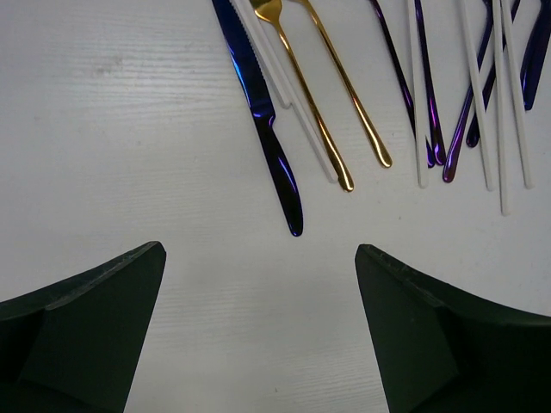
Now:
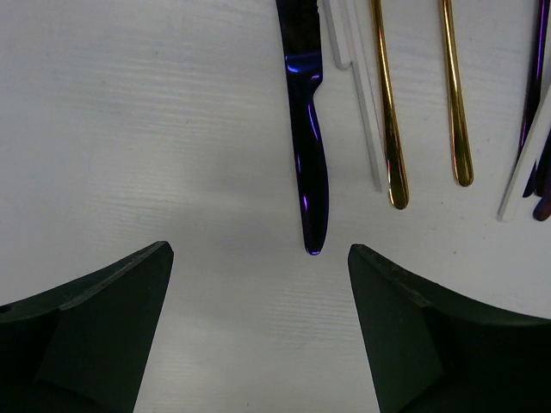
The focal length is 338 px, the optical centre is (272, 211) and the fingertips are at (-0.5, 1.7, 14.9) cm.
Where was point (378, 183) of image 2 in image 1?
[329, 175]
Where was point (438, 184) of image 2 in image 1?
[370, 168]
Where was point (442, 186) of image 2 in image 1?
[373, 169]
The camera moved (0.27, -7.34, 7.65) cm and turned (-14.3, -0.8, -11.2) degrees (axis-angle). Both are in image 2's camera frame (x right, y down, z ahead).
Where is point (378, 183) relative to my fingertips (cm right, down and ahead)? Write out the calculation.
Same point in image 1: (329, 175)
Lens distortion: small
With the camera's turn undone = (329, 175) rotated by (14.3, 0.8, 11.2) degrees = (352, 99)
Parallax in y = 99 - 183 = -84 px
Pixels from centre = 99 - 211 = -112 px
Depth = (focal length * move down - pixels from centre * move ahead) / parallax = (338 * (-7.34) - (-112) * 7.65) / (-84) = (-2480.92 - (-856.8)) / (-84) = -1624.12 / (-84) = 19.3 cm
Right of the camera = (x - centre x) * depth / focal length = (378 - 272) * 19.3 / 338 = 6.1 cm
Down from the camera = (y - centre y) * depth / focal length = (183 - 211) * 19.3 / 338 = -1.6 cm
From the fingertips = (right, down, depth) - fingertips = (6.1, -1.6, 19.3) - (-0.5, 1.7, 14.9) = (6.6, -3.3, 4.4) cm
Would closing now pinch that exact spot? no
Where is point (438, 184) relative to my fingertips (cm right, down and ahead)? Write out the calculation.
Same point in image 1: (370, 168)
Lens distortion: small
With the camera's turn undone = (370, 168) rotated by (14.3, 0.8, 11.2) degrees = (397, 100)
Parallax in y = 100 - 184 = -84 px
Pixels from centre = 100 - 211 = -111 px
Depth = (focal length * move down - pixels from centre * move ahead) / parallax = (338 * (-7.34) - (-111) * 7.65) / (-84) = (-2480.92 - (-849.15)) / (-84) = -1631.77 / (-84) = 19.4 cm
Right of the camera ~ 9.7 cm
Down from the camera ~ -1.6 cm
From the fingertips = (right, down, depth) - fingertips = (9.7, -1.6, 19.4) - (-0.5, 1.7, 14.9) = (10.2, -3.3, 4.5) cm
Would closing now pinch that exact spot? no
